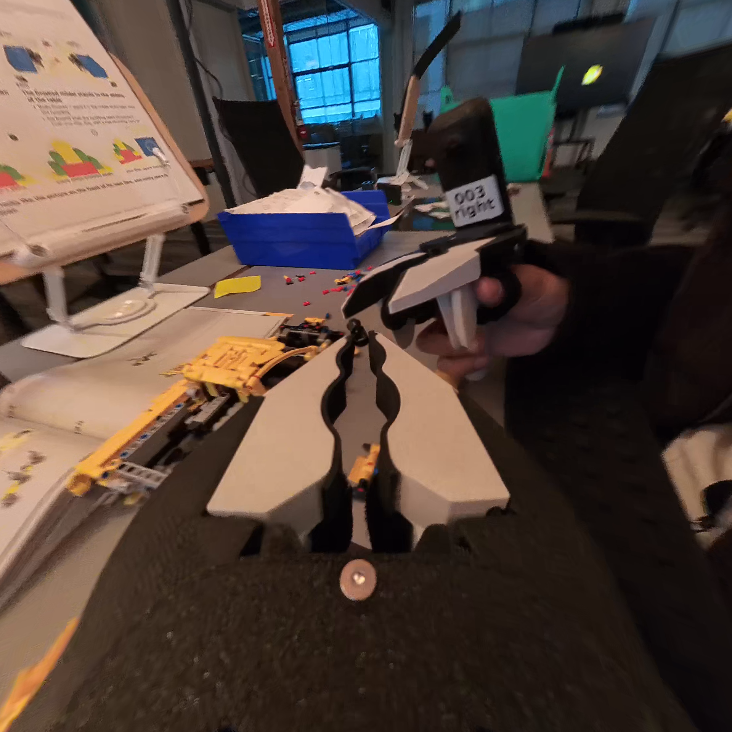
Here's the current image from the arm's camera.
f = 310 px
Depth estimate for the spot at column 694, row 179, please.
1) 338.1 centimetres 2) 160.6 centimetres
1
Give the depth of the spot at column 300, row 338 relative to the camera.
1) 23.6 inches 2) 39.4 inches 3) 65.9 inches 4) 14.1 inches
4
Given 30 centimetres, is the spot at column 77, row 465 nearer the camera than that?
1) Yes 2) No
1
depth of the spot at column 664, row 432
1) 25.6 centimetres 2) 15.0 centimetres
1
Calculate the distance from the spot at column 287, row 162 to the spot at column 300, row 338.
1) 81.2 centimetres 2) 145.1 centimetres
2
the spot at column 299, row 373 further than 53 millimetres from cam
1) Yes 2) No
1
